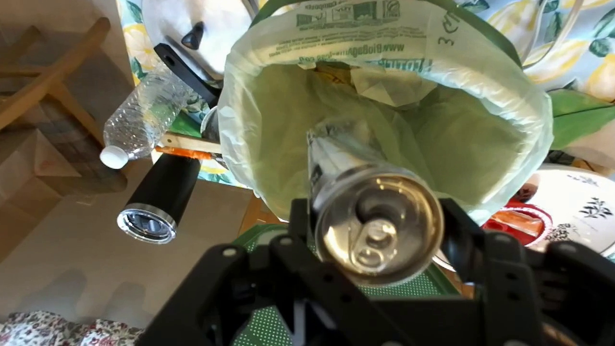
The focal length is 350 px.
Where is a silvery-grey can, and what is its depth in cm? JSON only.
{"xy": [378, 232], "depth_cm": 14.5}
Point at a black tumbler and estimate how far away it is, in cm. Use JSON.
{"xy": [150, 215], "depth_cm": 54.7}
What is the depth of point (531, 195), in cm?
61.0
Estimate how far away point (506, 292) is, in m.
0.089
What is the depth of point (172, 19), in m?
0.461
